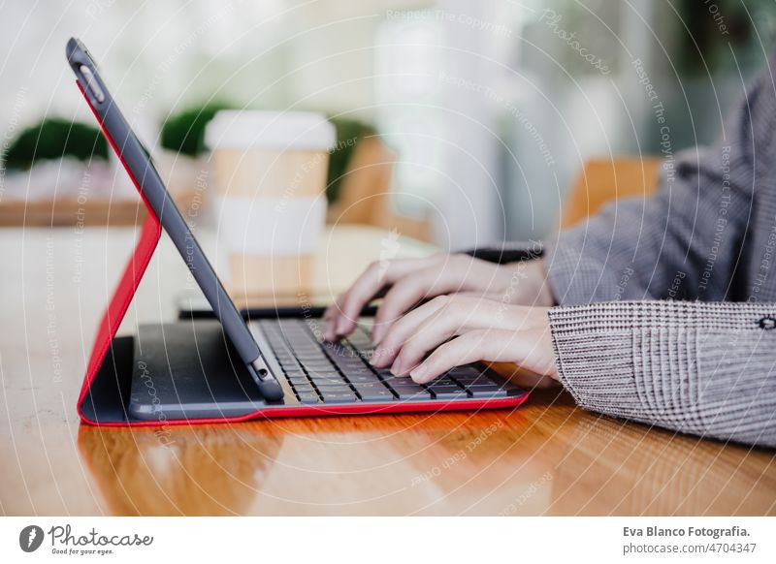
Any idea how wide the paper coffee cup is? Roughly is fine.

about 76mm

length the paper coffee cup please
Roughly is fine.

about 131mm

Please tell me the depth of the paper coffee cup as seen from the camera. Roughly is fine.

about 847mm

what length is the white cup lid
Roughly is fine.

about 89mm

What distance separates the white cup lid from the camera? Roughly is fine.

about 784mm

